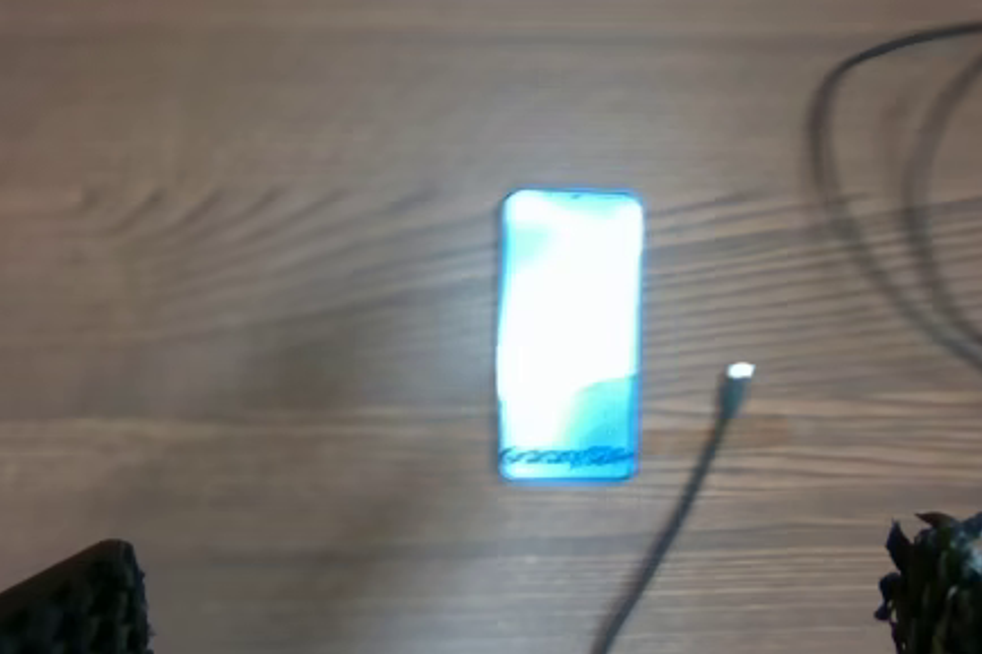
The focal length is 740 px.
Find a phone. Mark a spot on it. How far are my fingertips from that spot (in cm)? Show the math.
Where the fingertips would meet: at (492, 580), depth: about 9.5 cm
Phone: at (571, 284), depth: about 40.2 cm
Forward = object depth - fingertip depth = 40.2 - 9.5 = 30.7 cm
Right of the fingertips: about 4.0 cm
Down from the fingertips: about -5.4 cm
Straight-line distance = sqrt(forward^2 + right^2 + down^2) = sqrt(30.7^2 + 4.0^2 + (-5.4)^2) = 31.4 cm
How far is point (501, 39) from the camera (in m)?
0.41
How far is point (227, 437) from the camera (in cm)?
38.4
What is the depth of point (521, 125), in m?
0.41
